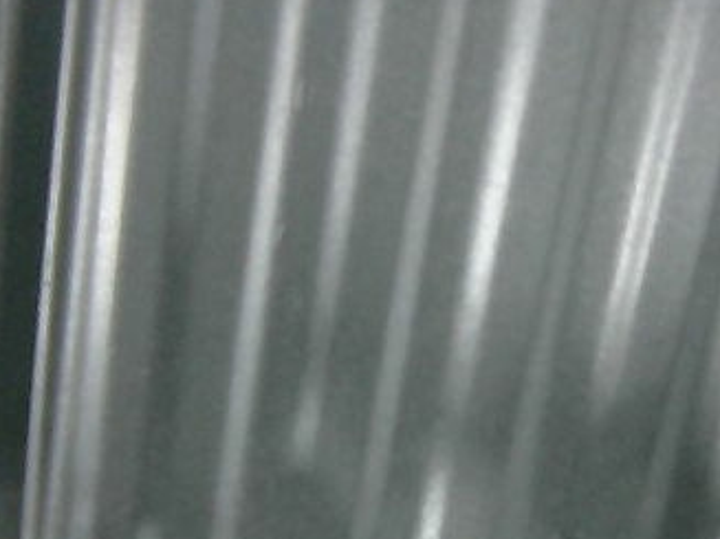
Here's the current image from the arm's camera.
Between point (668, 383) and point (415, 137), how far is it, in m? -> about 0.05 metres
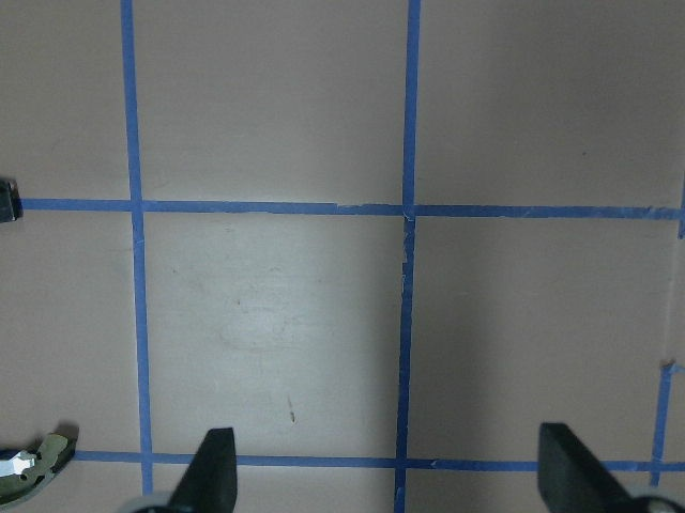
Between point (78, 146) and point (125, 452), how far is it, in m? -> about 0.29 metres
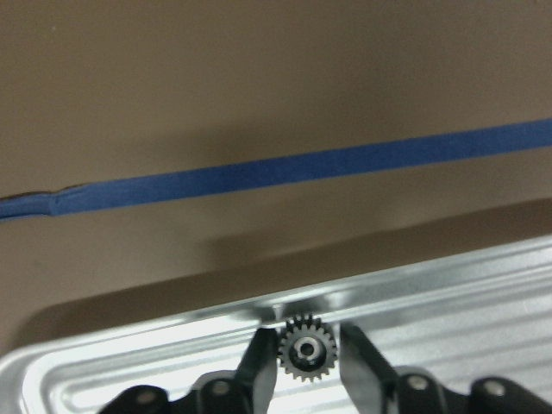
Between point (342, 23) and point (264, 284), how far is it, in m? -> about 0.10 metres
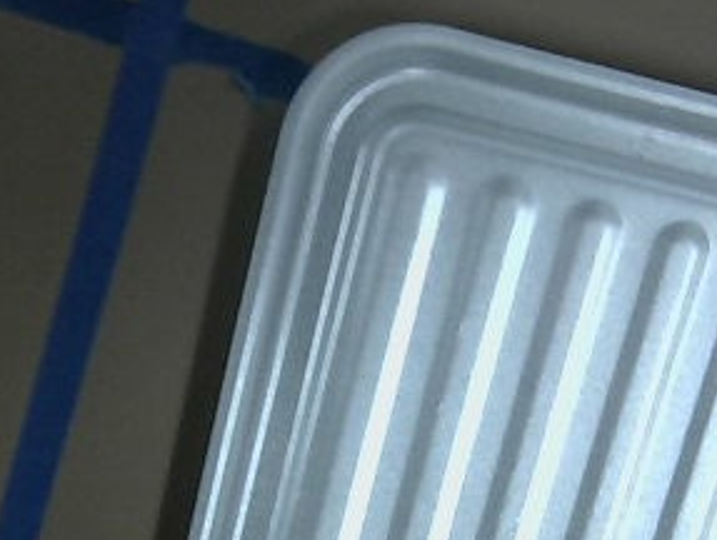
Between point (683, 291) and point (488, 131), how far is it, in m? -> about 0.06 metres
